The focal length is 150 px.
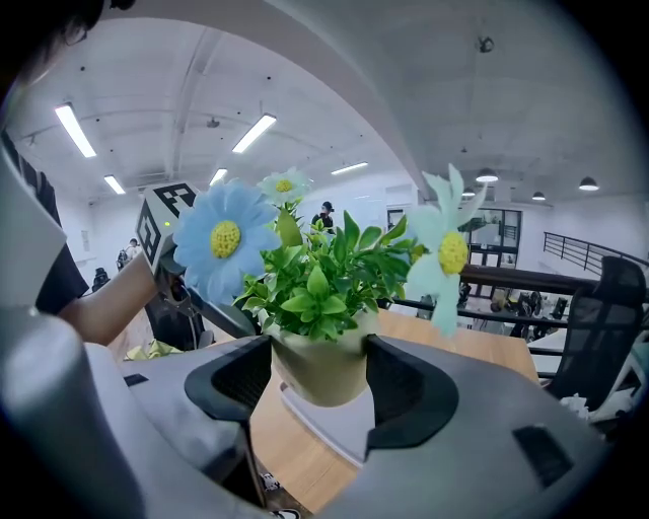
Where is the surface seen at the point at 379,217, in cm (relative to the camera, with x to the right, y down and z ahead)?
(198.4, -149.5, 494.7)

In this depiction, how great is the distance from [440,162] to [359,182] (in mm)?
2980

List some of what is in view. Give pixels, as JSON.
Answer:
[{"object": "tray", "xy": [334, 420]}, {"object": "pot", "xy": [318, 370]}]

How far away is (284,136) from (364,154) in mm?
2574

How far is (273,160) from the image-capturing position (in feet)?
14.75

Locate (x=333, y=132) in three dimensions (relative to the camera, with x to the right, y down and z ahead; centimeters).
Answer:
(29.8, -333.7, 327.8)

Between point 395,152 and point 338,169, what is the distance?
2.94 metres

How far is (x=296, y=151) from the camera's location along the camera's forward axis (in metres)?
4.15

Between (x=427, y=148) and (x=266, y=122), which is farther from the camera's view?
(x=427, y=148)

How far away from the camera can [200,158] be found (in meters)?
3.15

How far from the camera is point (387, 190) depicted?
15.219 ft

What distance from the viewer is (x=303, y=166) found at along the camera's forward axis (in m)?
5.39

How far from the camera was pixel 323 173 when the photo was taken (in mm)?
5630

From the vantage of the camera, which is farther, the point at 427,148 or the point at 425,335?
the point at 427,148

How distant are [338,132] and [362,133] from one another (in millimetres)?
669

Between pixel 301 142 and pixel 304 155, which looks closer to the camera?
pixel 301 142

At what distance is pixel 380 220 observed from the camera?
194.80 inches

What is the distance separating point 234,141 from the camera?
3017 millimetres
